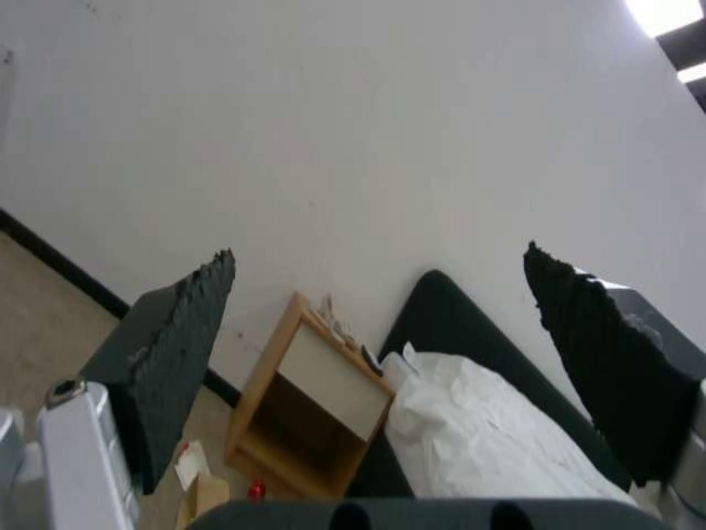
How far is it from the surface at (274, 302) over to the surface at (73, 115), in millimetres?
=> approx. 826 millimetres
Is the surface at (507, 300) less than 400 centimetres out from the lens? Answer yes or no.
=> yes
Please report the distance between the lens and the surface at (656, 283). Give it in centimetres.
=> approx. 171.7 centimetres
